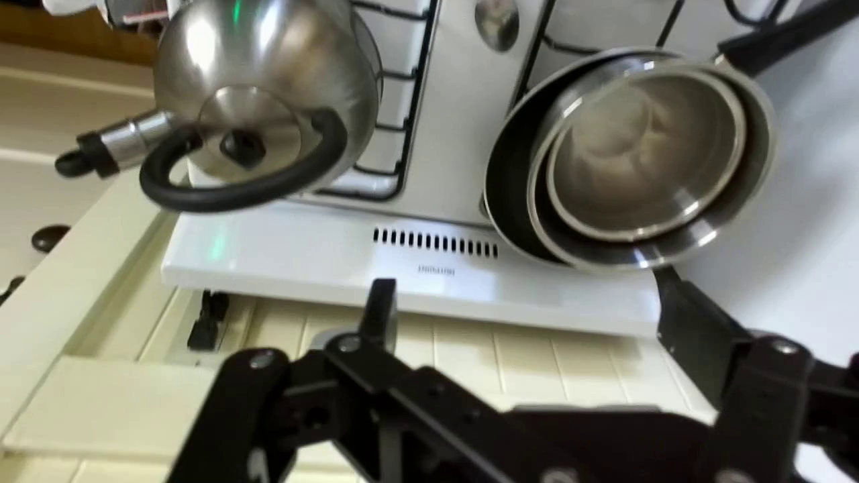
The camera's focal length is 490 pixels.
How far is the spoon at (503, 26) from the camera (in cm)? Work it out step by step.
Actual span ≈ 4.1 cm
Edges: (476, 26), (519, 26)
Span in the image = 519 - 476 = 43 px
Distance = focal length × actual span / span in the image = 490 × 4.1 / 43 = 46.7 cm
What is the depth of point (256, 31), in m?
0.37
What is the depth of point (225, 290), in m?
0.56
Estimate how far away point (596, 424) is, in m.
0.09
